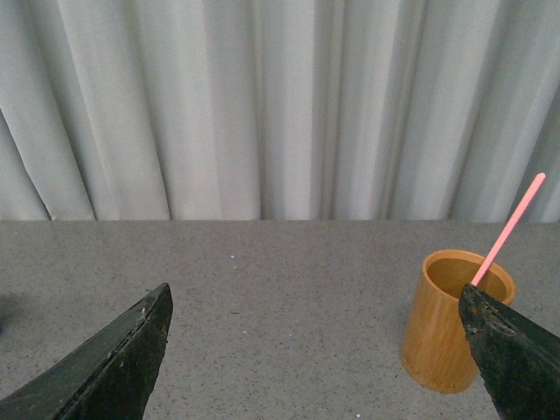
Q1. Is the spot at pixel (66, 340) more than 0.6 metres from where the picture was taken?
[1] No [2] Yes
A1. 1

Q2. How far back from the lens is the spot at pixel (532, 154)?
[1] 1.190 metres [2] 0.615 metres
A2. 2

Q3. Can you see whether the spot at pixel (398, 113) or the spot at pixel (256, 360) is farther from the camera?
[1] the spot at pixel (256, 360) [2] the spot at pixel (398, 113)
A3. 2

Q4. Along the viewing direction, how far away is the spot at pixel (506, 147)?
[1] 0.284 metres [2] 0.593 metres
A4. 2

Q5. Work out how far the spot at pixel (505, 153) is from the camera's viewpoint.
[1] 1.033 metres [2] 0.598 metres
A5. 2

